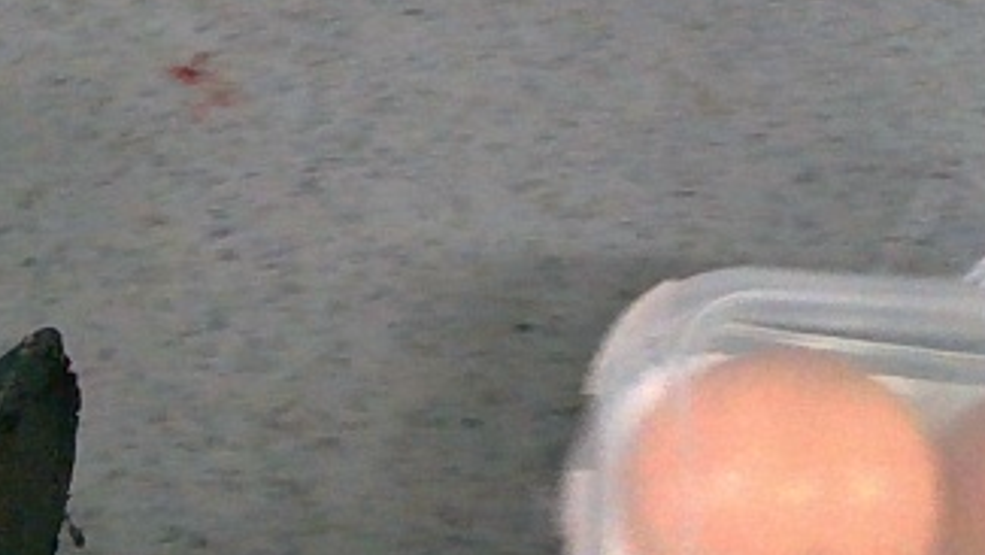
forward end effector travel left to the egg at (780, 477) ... 0.032 m
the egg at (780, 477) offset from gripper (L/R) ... 0.032 m to the right
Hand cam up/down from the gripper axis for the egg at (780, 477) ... Down
